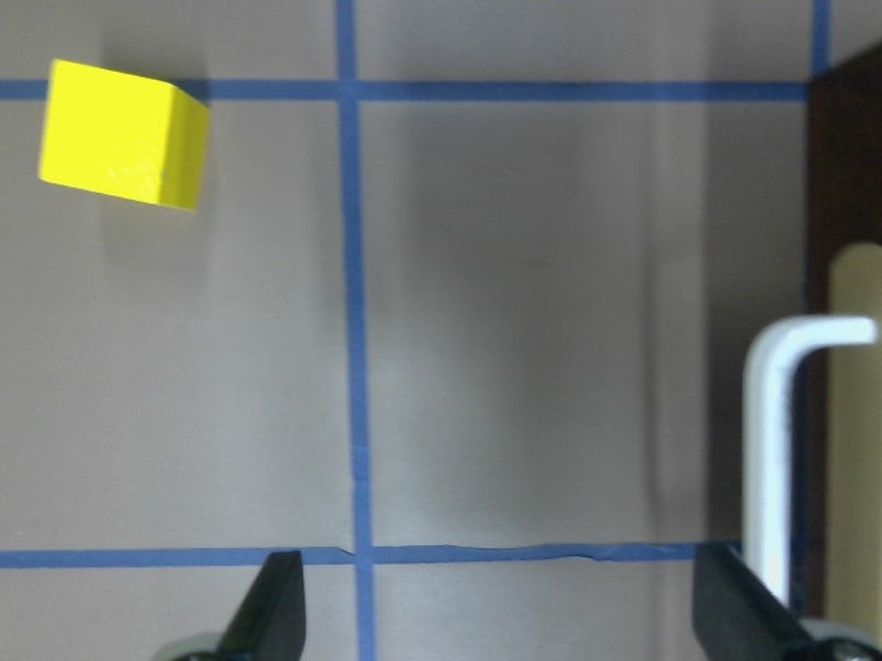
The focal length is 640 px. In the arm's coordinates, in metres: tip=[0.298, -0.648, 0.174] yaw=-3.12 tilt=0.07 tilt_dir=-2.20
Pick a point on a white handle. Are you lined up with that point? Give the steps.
White handle: pixel (782, 344)
Spot straight below the gripper: (457, 422)
Error right in the image ≈ 0.085 m
Error up in the image ≈ 0.051 m
Image right, in the arm's axes = (cos(yaw), sin(yaw)) = (cos(-3.12), sin(-3.12)) = (-1.000, -0.022)
Image up, in the arm's axes = (-sin(yaw), cos(yaw)) = (0.022, -1.000)
Move = error right × image right + error up × image up = 0.085 × (-1.000, -0.022) + 0.051 × (0.022, -1.000) = (-0.084, -0.053) m
Target = tip + move = (0.298, -0.648) + (-0.084, -0.053) = (0.214, -0.701) m
Length of the move = √((-0.084)² + (-0.053)²) = 0.099 m
Lined up (within 0.02 m)? 0.099 ≥ 0.02, so no
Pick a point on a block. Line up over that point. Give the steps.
Block: pixel (124, 134)
Spot straight below the gripper: (457, 422)
Error right in the image ≈ -0.141 m
Error up in the image ≈ 0.138 m
Image right, in the arm's axes = (cos(yaw), sin(yaw)) = (cos(-3.12), sin(-3.12)) = (-1.000, -0.022)
Image up, in the arm's axes = (-sin(yaw), cos(yaw)) = (0.022, -1.000)
Move = error right × image right + error up × image up = -0.141 × (-1.000, -0.022) + 0.138 × (0.022, -1.000) = (0.144, -0.135) m
Target = tip + move = (0.298, -0.648) + (0.144, -0.135) = (0.442, -0.783) m
Length of the move = √(0.144² + (-0.135)²) = 0.197 m
Lined up before the move (within 0.02 m)? 0.197 ≥ 0.02, so no
